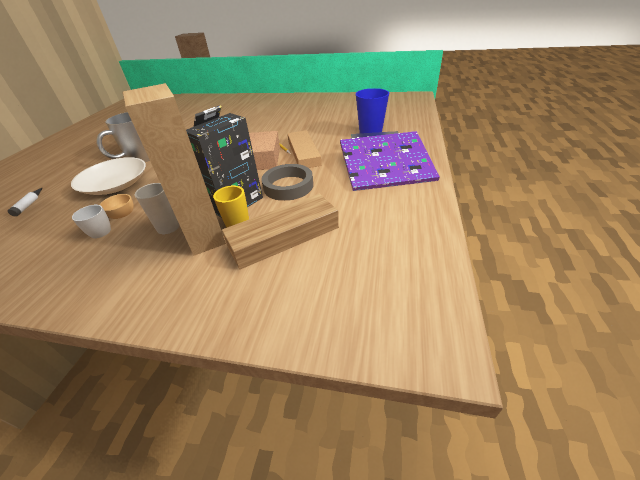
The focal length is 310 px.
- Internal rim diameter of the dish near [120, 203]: 5.1 centimetres
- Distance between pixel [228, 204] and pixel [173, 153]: 11.6 centimetres
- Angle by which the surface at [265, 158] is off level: 90 deg
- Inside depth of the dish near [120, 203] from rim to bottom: 1.8 centimetres
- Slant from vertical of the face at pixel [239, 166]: 0 deg
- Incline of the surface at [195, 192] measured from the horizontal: 90 deg
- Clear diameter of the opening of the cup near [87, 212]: 4.3 centimetres
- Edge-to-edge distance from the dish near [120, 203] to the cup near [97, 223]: 1.0 centimetres
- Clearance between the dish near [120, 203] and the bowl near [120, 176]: 2.6 centimetres
